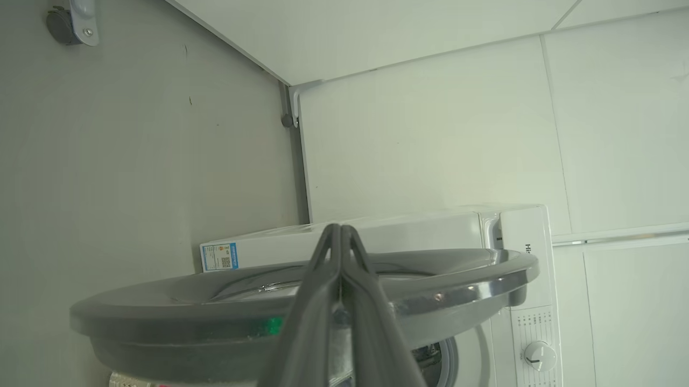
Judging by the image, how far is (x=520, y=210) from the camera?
1.466 feet

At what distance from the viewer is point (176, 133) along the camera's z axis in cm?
69.2

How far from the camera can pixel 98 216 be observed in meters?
0.473

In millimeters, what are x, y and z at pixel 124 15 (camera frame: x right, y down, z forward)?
(-533, -467, 584)

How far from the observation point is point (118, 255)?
495 mm

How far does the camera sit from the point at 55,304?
0.386 m

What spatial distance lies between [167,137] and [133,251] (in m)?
0.303

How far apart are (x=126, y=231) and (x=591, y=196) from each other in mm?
1251

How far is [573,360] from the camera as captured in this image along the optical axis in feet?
2.682

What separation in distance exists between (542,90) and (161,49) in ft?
3.780

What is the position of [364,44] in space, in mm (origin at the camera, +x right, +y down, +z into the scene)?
(61, -565, 879)

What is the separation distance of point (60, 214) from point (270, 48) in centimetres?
73.3

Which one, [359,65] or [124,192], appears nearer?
[124,192]

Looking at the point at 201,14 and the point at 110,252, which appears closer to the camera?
the point at 110,252

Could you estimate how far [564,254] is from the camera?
2.686ft

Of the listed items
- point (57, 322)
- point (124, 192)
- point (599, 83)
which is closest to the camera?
point (57, 322)

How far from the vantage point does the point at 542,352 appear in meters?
0.460

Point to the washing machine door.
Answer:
[458, 280]
